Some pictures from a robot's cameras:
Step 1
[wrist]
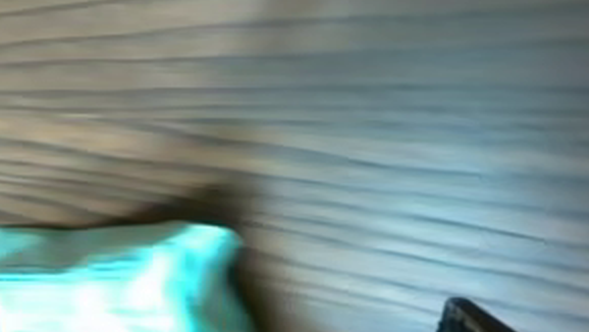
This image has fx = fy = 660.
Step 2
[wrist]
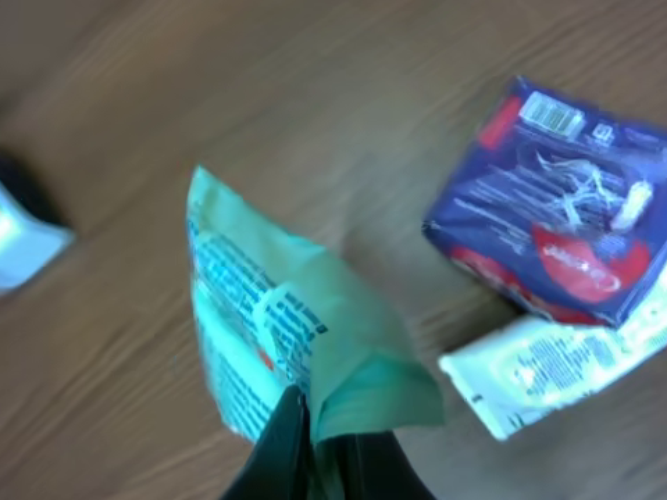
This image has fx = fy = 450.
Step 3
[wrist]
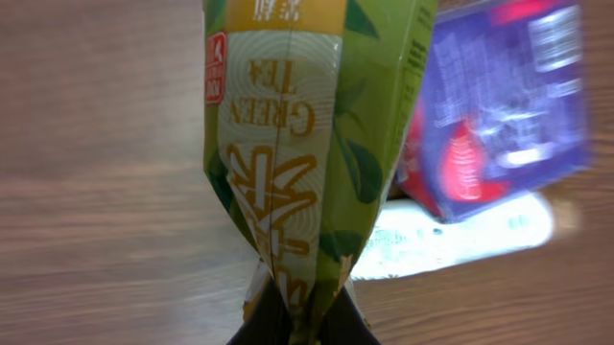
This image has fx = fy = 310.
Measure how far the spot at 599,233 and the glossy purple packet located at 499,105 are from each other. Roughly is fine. about 228 mm
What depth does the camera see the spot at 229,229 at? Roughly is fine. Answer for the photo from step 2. about 136 mm
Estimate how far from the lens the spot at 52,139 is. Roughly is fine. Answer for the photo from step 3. about 213 mm
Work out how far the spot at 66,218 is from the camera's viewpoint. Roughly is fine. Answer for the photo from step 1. about 209 mm
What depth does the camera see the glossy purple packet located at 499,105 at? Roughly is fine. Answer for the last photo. about 193 mm
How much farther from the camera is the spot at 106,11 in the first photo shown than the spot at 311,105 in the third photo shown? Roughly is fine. 101 mm
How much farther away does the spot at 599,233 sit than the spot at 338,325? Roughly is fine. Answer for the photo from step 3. about 244 mm
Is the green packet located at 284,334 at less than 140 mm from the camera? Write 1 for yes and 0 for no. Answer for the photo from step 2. 1
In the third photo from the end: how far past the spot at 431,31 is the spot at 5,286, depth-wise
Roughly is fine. about 52 mm
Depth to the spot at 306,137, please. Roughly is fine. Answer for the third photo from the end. about 165 mm
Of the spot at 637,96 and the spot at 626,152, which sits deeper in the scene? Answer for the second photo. the spot at 637,96
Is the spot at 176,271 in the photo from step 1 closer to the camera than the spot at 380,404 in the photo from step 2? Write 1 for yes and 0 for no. 0
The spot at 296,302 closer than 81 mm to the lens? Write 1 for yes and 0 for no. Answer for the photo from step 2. 0
